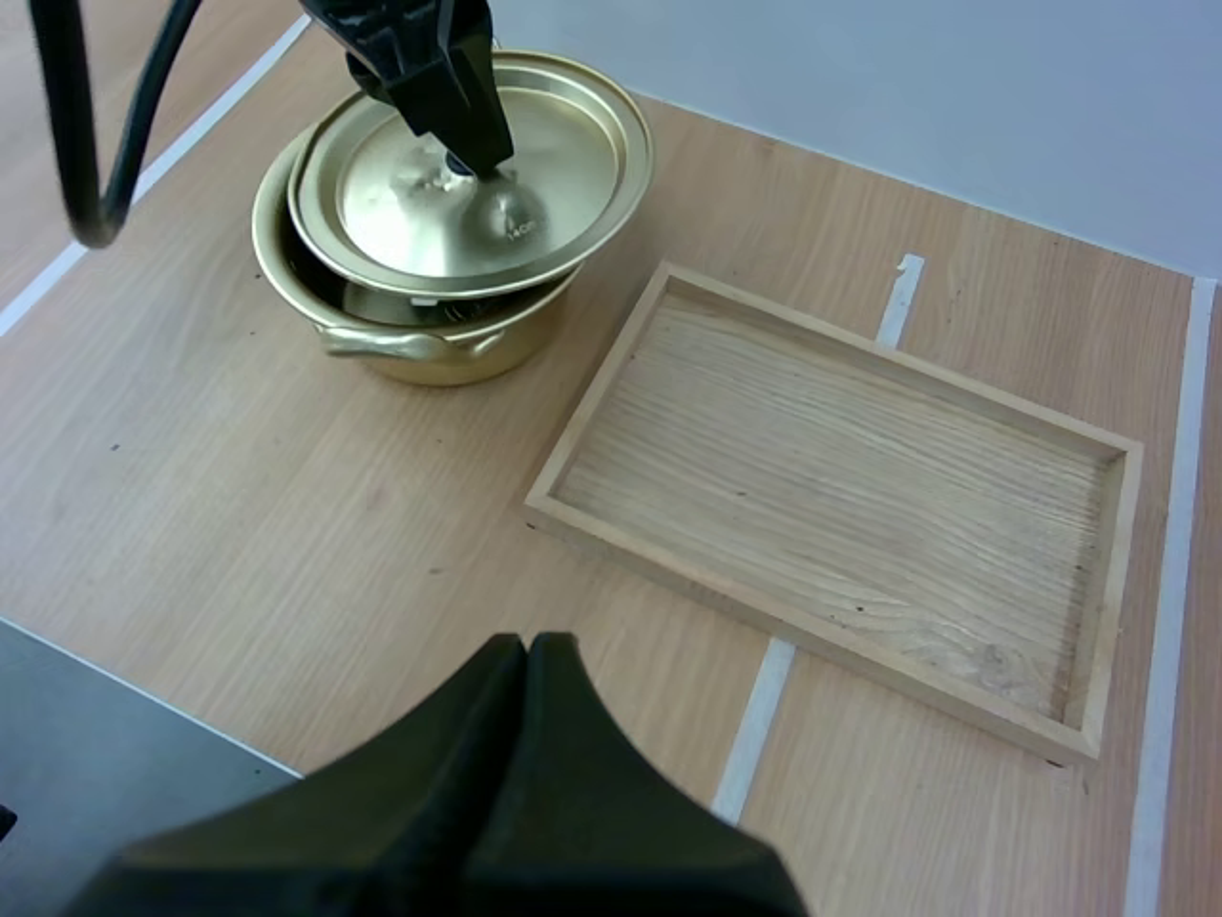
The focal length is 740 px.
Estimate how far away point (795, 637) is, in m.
0.328
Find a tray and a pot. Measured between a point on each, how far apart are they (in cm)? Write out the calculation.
Tray: at (841, 480), depth ≈ 36.4 cm
Pot: at (392, 335), depth ≈ 30.8 cm
Gap in the image plane ≈ 21.3 cm
Depth gap = 36.4 − 30.8 = 5.6 cm
Total distance = √(gap in the image plane² + depth gap²) = √(21.3² + 5.6²) = 22.0 cm
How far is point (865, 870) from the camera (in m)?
0.295
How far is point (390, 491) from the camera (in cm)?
36.3
